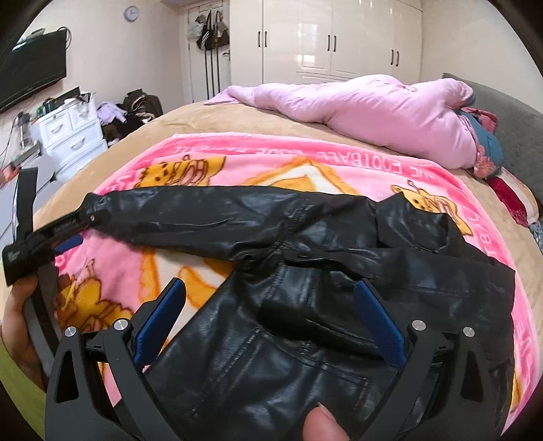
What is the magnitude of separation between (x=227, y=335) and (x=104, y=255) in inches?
9.56

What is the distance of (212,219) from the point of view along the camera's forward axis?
1.016 ft

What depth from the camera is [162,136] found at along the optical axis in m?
0.739

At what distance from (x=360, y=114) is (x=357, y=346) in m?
0.740

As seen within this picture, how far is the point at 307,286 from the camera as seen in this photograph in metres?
0.206

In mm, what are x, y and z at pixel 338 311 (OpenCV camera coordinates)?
(70, 90, 191)

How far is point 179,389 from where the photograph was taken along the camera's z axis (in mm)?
131

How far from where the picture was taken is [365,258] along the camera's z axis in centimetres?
23.0

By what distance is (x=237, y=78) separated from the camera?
2.106 meters

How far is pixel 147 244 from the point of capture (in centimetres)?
27.3

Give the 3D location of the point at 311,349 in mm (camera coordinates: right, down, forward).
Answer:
(41, 126, 177)

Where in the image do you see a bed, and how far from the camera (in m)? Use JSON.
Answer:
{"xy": [190, 119], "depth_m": 0.951}

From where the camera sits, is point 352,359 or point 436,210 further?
point 436,210

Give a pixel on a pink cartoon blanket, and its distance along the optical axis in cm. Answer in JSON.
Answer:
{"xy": [339, 166], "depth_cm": 47.1}

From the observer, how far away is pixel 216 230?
288mm

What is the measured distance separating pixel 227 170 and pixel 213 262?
252 millimetres

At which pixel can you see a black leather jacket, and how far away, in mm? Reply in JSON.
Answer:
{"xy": [272, 346], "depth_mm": 179}

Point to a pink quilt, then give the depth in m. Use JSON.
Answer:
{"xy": [373, 109], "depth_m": 0.585}

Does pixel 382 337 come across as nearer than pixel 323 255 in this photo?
Yes

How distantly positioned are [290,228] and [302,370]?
18.8cm

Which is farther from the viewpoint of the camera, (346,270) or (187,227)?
(187,227)
